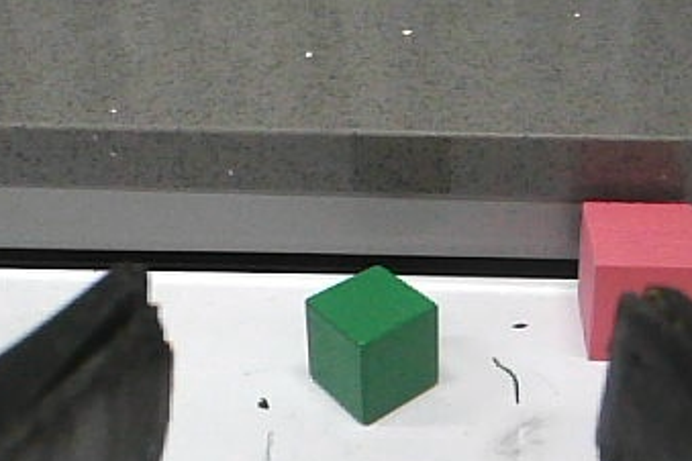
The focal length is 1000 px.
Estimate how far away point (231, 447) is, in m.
0.475
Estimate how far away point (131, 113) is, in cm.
58.2
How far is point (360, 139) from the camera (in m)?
0.558
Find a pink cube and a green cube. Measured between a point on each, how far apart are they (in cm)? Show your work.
Pink cube: pixel (635, 243), depth: about 51.4 cm
Green cube: pixel (372, 325), depth: about 47.5 cm
Gap in the image plane: about 13.8 cm
Depth gap = 51.4 - 47.5 = 3.9 cm
Straight-line distance = sqrt(gap in the image plane^2 + depth gap^2) = sqrt(13.8^2 + 3.9^2) = 14.3 cm
